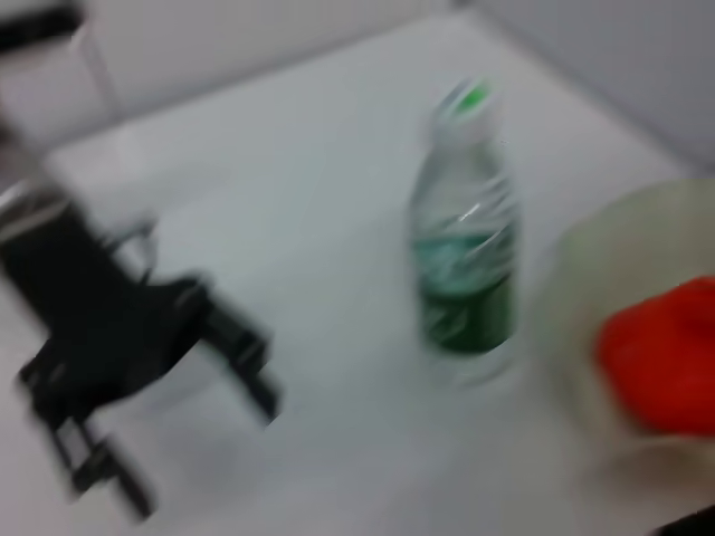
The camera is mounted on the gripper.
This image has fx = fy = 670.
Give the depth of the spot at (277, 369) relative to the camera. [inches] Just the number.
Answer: 17.4
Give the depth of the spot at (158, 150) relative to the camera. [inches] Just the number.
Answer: 25.9
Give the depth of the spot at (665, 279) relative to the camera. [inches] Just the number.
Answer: 16.5
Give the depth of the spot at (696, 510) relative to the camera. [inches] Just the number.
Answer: 13.3
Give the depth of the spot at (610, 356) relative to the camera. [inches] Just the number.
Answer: 14.9
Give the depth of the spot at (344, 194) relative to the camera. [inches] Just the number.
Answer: 22.1
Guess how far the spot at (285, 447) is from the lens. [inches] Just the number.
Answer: 15.8
